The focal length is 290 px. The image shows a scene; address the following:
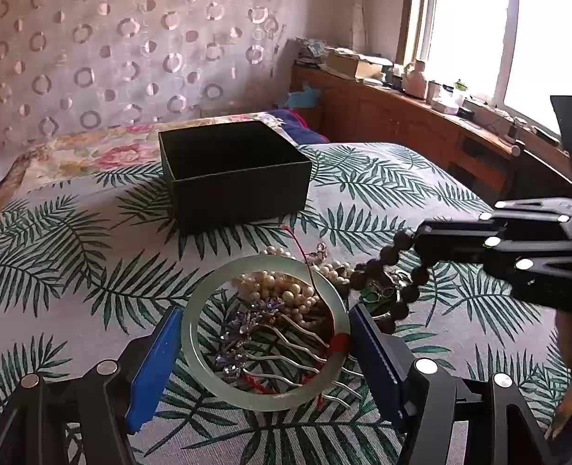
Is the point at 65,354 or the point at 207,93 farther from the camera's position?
the point at 207,93

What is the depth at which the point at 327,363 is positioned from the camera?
10.4 centimetres

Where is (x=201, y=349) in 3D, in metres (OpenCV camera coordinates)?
(-0.052, 0.074, 0.165)

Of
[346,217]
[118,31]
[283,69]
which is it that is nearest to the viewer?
[346,217]

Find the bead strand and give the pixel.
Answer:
(384, 256)

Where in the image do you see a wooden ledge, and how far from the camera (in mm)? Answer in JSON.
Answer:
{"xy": [407, 104], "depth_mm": 1317}

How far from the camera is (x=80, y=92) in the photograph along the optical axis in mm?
1393

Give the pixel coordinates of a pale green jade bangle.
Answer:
(258, 401)

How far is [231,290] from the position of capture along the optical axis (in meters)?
0.206

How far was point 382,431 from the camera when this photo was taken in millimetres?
133

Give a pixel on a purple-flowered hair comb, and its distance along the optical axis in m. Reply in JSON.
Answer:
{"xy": [253, 324], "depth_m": 0.169}

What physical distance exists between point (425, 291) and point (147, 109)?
2.078 metres

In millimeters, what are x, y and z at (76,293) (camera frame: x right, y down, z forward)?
(-162, 48, 176)

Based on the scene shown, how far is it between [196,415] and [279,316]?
0.269ft

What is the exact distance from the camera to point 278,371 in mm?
161

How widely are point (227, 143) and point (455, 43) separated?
1938 mm

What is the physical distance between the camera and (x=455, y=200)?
1.205 ft

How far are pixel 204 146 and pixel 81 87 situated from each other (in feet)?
6.081

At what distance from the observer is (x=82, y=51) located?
1.231 m

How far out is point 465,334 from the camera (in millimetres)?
192

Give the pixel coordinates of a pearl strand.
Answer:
(281, 286)

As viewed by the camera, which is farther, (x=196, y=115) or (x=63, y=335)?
(x=196, y=115)

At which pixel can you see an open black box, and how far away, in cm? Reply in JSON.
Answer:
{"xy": [239, 194], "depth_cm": 24.2}
